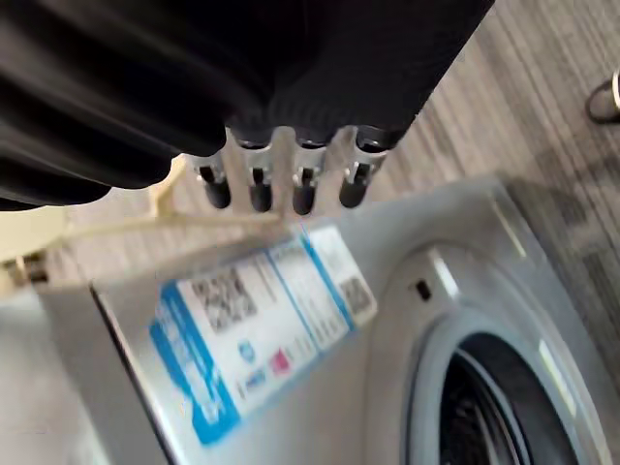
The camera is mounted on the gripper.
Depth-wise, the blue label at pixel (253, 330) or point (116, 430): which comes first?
Point (116, 430).
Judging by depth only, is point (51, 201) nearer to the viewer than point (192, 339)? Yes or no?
Yes.
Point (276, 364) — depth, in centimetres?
~12.9 centimeters.
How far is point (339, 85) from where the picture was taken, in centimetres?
~6.4 centimeters.
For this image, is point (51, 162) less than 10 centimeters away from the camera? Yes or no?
Yes.
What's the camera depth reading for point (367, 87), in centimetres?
~6.5 centimeters.
